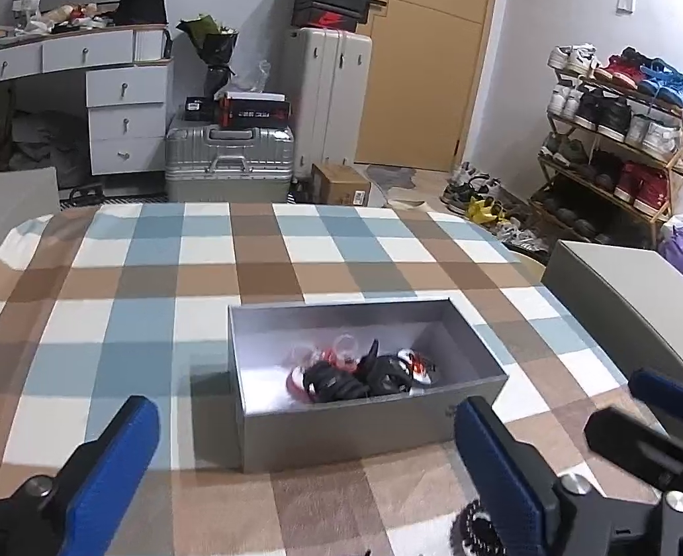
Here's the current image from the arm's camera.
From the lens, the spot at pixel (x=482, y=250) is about 58.7 centimeters away.
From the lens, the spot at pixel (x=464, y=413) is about 10.7 centimeters away.
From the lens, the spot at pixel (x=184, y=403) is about 27.2 centimeters away.
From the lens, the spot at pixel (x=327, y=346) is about 32.1 centimeters away.
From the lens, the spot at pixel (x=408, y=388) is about 29.4 centimeters away.
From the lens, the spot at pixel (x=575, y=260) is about 52.6 centimeters away.
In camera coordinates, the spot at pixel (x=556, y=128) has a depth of 161.2 centimeters.
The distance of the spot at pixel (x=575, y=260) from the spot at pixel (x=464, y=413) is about 52.5 centimeters.
